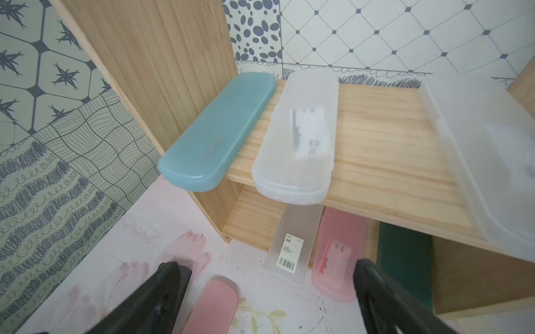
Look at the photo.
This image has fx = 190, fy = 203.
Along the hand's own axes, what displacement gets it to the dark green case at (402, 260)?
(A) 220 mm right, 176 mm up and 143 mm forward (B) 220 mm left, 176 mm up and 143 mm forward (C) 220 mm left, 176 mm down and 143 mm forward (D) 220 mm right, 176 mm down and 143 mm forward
D
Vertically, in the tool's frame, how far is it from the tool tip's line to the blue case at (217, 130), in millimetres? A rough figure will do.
20 mm up
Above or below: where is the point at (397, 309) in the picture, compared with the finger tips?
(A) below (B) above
A
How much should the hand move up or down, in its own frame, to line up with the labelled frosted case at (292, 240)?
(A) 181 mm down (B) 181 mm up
A
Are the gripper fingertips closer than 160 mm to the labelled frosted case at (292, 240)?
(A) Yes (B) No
B
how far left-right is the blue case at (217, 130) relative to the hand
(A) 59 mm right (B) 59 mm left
B
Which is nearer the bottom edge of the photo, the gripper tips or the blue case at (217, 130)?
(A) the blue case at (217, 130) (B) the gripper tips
B
